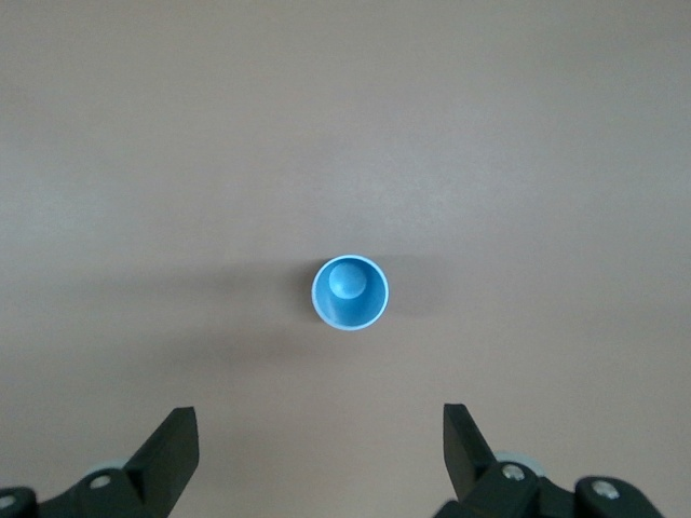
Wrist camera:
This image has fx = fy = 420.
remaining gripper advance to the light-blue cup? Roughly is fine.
15in forward.
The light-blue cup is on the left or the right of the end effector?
I'd say right.
